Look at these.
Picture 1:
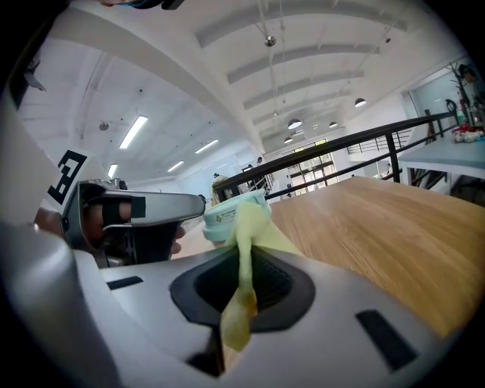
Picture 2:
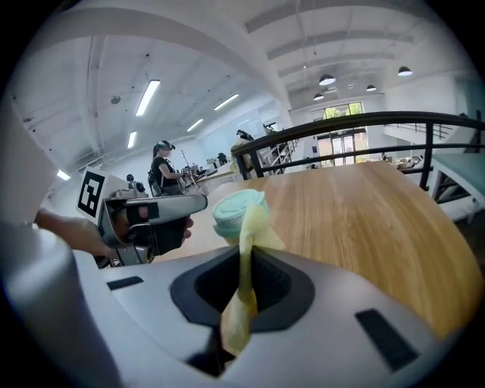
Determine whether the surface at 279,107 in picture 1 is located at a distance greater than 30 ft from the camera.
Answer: no
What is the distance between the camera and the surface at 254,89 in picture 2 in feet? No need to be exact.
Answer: ~13 ft
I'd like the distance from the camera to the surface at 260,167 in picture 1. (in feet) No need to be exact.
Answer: ~3 ft
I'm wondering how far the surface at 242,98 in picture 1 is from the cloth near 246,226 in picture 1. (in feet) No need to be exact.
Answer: ~16 ft
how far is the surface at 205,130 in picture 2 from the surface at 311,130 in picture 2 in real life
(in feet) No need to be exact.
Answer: ~21 ft
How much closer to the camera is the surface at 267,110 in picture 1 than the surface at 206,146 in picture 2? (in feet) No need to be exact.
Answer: 5 ft
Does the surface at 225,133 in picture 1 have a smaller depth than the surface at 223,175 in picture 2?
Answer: no
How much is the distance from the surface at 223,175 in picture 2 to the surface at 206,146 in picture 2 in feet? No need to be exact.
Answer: ~17 ft
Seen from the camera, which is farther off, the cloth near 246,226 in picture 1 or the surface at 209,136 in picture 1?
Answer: the surface at 209,136 in picture 1
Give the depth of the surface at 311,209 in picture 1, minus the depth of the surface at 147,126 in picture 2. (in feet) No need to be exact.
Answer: -11 ft
